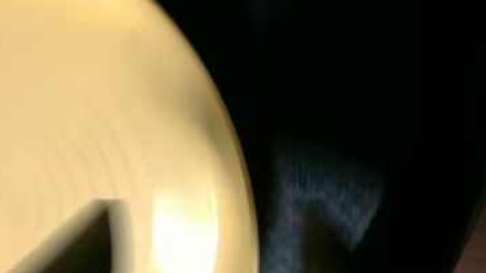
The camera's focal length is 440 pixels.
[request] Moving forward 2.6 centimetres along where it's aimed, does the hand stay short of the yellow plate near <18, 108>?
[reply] yes
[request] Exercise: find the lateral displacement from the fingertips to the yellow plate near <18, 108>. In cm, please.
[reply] Something like 5.9 centimetres left.
